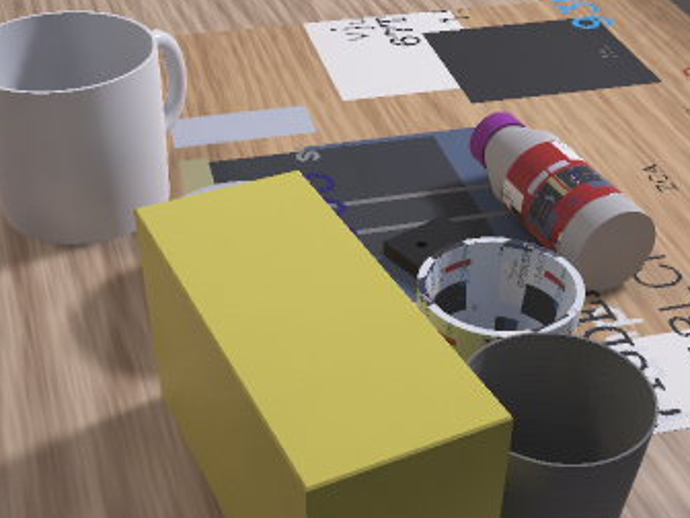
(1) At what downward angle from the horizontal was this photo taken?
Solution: about 35°
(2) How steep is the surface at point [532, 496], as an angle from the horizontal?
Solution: about 85°
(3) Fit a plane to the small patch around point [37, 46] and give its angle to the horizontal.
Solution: about 89°
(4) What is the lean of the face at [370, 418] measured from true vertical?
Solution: about 90°
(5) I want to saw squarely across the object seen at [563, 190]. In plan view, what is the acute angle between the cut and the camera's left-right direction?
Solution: about 23°
